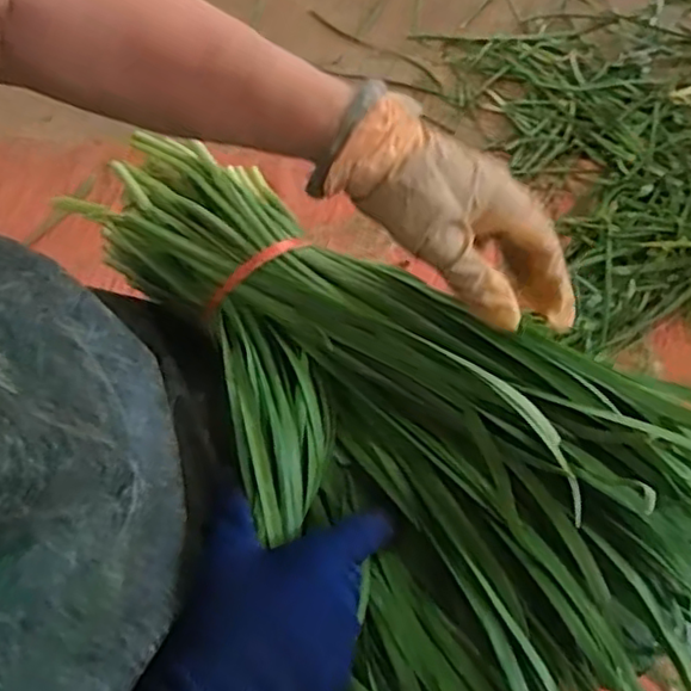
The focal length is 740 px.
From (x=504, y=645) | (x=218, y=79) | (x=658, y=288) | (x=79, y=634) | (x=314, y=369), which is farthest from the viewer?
(x=658, y=288)

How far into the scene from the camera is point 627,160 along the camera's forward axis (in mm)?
1042

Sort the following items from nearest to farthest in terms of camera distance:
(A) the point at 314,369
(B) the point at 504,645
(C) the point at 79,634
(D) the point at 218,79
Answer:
(C) the point at 79,634 < (D) the point at 218,79 < (B) the point at 504,645 < (A) the point at 314,369

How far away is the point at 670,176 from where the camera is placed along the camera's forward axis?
1.017 metres

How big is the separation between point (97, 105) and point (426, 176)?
0.176 meters

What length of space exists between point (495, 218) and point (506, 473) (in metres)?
0.138

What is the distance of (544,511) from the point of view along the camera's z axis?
0.405 m

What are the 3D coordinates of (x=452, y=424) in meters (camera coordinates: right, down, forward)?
(0.060, 0.043, 0.418)

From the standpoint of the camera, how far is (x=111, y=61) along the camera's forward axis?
1.138 feet

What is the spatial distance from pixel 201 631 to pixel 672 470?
242mm

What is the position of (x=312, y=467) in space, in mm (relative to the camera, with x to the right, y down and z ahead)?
(-18, 67, 416)

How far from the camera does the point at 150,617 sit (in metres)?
0.345

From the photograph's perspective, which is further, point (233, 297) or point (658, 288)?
point (658, 288)

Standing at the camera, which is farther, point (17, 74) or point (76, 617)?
point (17, 74)

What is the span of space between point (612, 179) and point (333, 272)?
0.717 m

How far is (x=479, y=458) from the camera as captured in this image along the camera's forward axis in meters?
0.416

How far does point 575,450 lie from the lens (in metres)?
0.389

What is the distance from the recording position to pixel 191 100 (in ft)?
1.163

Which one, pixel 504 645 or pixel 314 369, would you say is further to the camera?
pixel 314 369

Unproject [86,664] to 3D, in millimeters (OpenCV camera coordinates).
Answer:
(-104, 128, 309)

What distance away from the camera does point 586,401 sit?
395 millimetres

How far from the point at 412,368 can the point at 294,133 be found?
14.5cm

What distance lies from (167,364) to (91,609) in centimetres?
15.3
